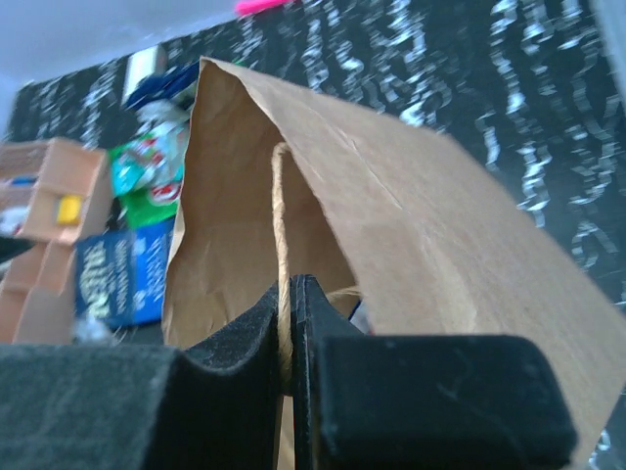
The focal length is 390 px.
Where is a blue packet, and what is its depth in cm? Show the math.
Location: (120, 263)
Edges: (124, 230), (124, 325)
Span in pixels = 325 - 230 = 95 px
Real span ≈ 14.2 cm
Depth = focal length * real span / span in pixels = 390 * 14.2 / 95 = 58.3 cm
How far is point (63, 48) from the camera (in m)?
0.80
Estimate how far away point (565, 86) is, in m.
0.46
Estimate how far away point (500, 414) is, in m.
0.03
